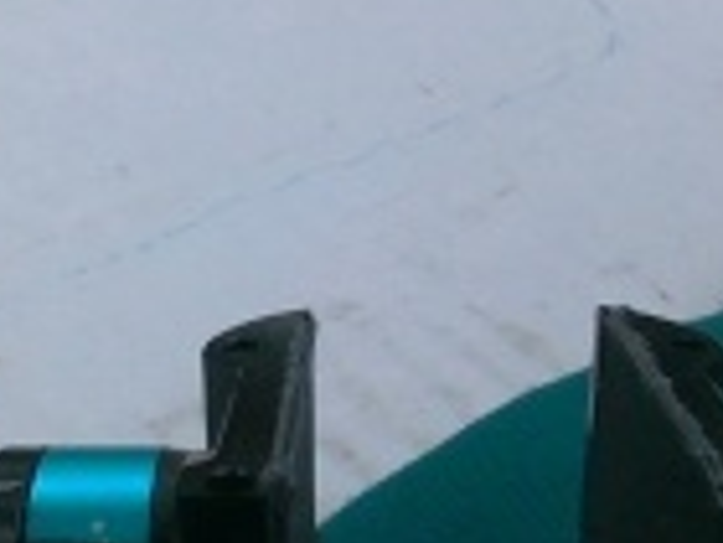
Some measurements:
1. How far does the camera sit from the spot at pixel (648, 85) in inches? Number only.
11.2
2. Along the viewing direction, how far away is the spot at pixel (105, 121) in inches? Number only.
9.5
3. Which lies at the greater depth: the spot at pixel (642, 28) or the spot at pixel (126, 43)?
spot at pixel (642, 28)
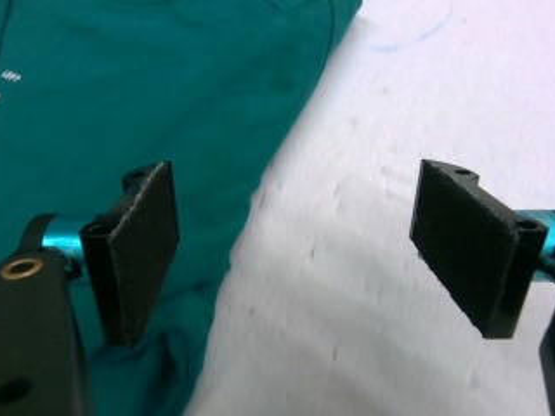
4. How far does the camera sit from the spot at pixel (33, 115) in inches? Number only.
7.0
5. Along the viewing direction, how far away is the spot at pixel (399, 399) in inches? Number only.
4.1
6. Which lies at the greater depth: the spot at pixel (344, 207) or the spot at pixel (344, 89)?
spot at pixel (344, 89)
